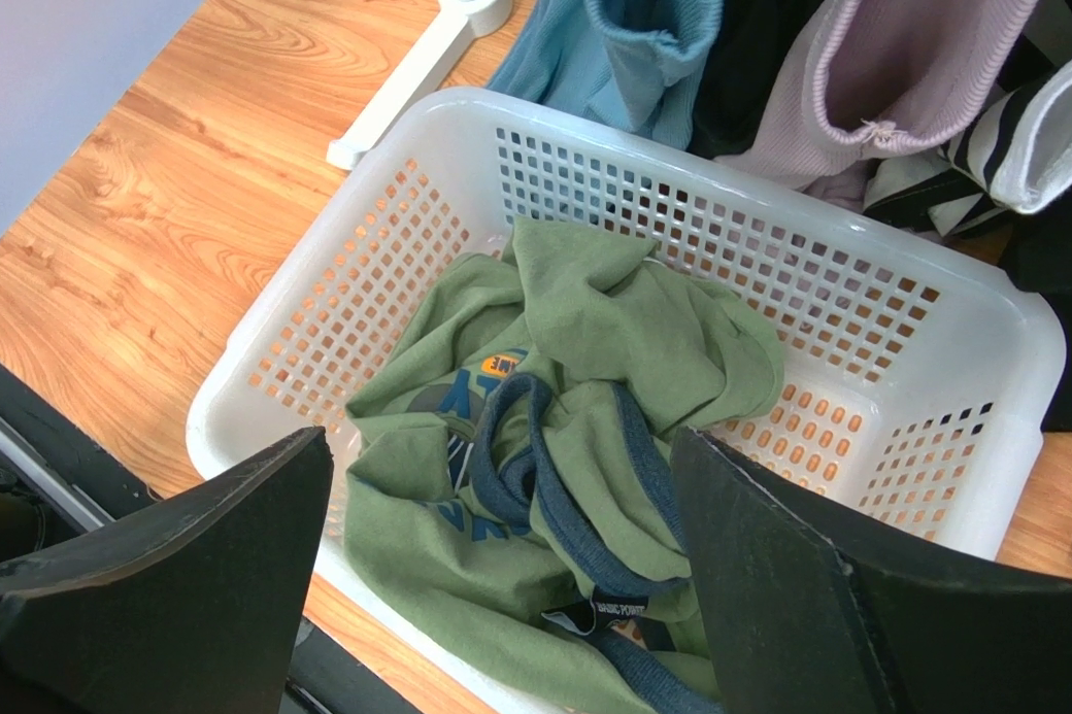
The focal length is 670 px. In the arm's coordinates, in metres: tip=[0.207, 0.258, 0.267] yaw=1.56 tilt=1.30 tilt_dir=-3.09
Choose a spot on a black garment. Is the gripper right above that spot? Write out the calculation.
Black garment: at (737, 106)
Spot straight below the gripper: (583, 547)
Offset right in the picture ≈ 0.078 m
Offset up in the picture ≈ 0.154 m
Picture right, in the arm's axes = (cos(yaw), sin(yaw)) = (cos(1.56), sin(1.56)) = (0.011, 1.000)
Picture up, in the arm's axes = (-sin(yaw), cos(yaw)) = (-1.000, 0.011)
Move = offset right × picture right + offset up × picture up = 0.078 × (0.011, 1.000) + 0.154 × (-1.000, 0.011) = (-0.153, 0.080) m
Target = tip + move = (0.207, 0.258) + (-0.153, 0.080) = (0.054, 0.338) m
Length of the move = √((-0.153)² + 0.080²) = 0.173 m
Lined up (within 0.02 m)? 0.173 ≥ 0.02, so no
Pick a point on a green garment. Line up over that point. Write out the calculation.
Green garment: at (572, 312)
Spot straight below the gripper: (583, 547)
Offset right in the picture ≈ 0.003 m
Offset up in the picture ≈ 0.101 m
Picture right, in the arm's axes = (cos(yaw), sin(yaw)) = (cos(1.56), sin(1.56)) = (0.011, 1.000)
Picture up, in the arm's axes = (-sin(yaw), cos(yaw)) = (-1.000, 0.011)
Move = offset right × picture right + offset up × picture up = 0.003 × (0.011, 1.000) + 0.101 × (-1.000, 0.011) = (-0.101, 0.004) m
Target = tip + move = (0.207, 0.258) + (-0.101, 0.004) = (0.106, 0.262) m
Length of the move = √((-0.101)² + 0.004²) = 0.101 m
Lined up already (within 0.02 m)? 0.101 ≥ 0.02, so no
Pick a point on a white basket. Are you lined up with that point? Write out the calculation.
White basket: at (925, 348)
Spot straight below the gripper: (583, 547)
Offset right in the picture ≈ 0.166 m
Offset up in the picture ≈ 0.093 m
Picture right, in the arm's axes = (cos(yaw), sin(yaw)) = (cos(1.56), sin(1.56)) = (0.011, 1.000)
Picture up, in the arm's axes = (-sin(yaw), cos(yaw)) = (-1.000, 0.011)
Move = offset right × picture right + offset up × picture up = 0.166 × (0.011, 1.000) + 0.093 × (-1.000, 0.011) = (-0.091, 0.167) m
Target = tip + move = (0.207, 0.258) + (-0.091, 0.167) = (0.116, 0.425) m
Length of the move = √((-0.091)² + 0.167²) = 0.190 m
Lined up (within 0.02 m)? 0.190 ≥ 0.02, so no
